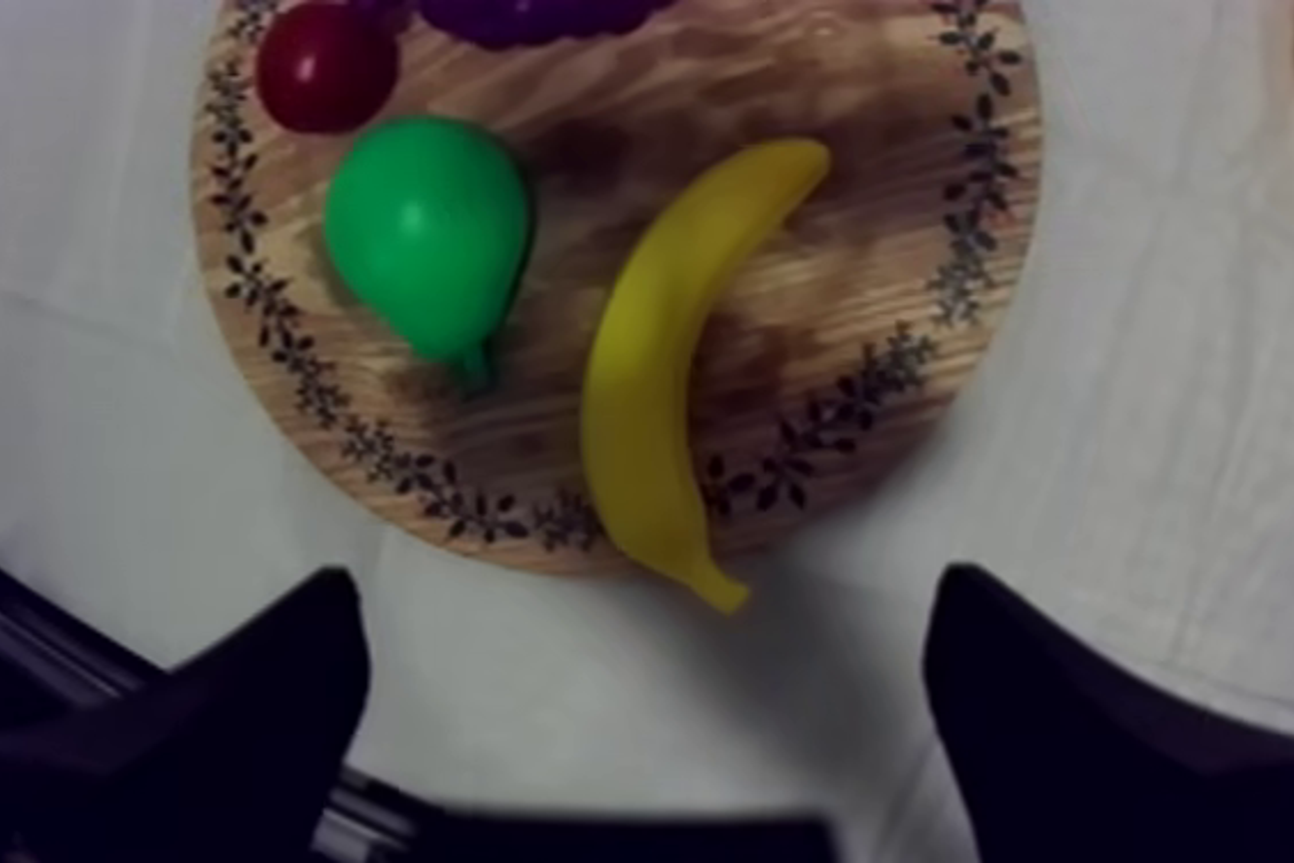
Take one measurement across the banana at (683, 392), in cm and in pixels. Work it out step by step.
True size ≈ 12.6 cm
Edge pixels: (650, 567), (729, 159)
Size in the image = √((729 − 650)² + (567 − 159)²) = 416 px
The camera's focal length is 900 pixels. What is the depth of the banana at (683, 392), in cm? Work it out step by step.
Distance from the camera = focal length × true size ÷ size in the image = 900 × 12.6 ÷ 416 = 27.3 cm
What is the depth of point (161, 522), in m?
0.333
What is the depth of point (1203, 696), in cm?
29.9
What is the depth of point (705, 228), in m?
0.254
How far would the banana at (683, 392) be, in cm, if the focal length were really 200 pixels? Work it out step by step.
Distance from the camera = focal length × true size ÷ size in the image = 200 × 12.6 ÷ 416 = 6.1 cm
